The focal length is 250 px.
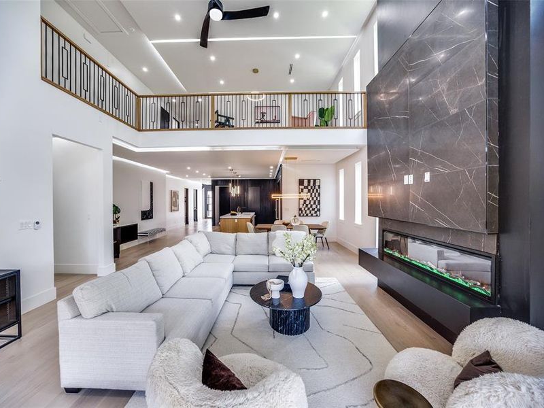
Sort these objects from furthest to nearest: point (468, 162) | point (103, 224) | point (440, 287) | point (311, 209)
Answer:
point (311, 209)
point (103, 224)
point (440, 287)
point (468, 162)

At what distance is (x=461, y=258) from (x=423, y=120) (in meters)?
1.48

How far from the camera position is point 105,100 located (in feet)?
17.0

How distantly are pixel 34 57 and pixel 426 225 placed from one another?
542 cm

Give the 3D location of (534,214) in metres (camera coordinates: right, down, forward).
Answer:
(1.85, 0.07, 1.80)

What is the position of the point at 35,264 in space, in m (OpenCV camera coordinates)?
(-3.19, 0.81, 3.17)

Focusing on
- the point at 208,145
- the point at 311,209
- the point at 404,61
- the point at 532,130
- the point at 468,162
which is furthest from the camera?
the point at 311,209

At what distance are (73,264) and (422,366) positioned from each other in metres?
5.68

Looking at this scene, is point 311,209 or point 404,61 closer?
point 404,61

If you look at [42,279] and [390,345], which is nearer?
[390,345]

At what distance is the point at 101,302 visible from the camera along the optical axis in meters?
1.76

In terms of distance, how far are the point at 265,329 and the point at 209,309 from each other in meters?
0.69

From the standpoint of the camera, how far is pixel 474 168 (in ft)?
6.92

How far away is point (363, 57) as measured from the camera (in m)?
6.11

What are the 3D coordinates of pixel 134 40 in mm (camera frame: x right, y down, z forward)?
(-3616, -4272, 6275)

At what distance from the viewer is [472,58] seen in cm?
212

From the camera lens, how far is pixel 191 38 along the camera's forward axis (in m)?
6.16

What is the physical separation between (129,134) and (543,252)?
20.8 feet

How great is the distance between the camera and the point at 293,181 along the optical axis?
28.2 feet

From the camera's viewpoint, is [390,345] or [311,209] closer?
[390,345]

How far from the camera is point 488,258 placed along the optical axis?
2.13 meters

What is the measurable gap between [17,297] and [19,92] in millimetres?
2513

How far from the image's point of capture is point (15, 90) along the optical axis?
9.70 ft
